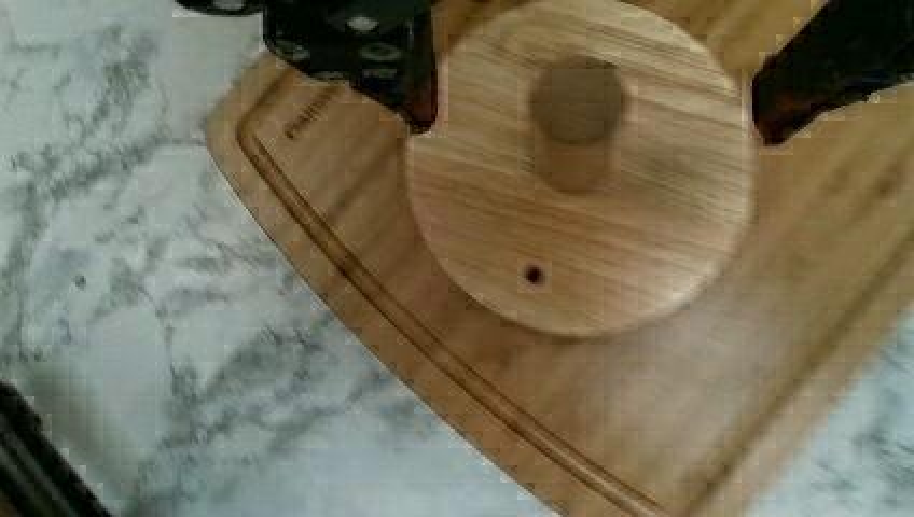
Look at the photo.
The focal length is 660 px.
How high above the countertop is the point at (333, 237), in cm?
It's 1.9 cm up.
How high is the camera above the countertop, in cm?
It's 31.2 cm up.
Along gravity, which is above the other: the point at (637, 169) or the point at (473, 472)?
It's the point at (637, 169).
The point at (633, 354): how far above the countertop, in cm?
Its height is 1.8 cm.
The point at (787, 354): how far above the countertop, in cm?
It's 1.5 cm up.
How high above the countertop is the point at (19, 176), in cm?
Its height is 0.0 cm.
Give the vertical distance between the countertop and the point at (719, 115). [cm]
Its height is 4.2 cm.
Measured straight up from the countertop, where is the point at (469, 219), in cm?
It's 4.2 cm up.
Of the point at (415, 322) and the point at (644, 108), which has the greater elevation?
The point at (644, 108) is higher.
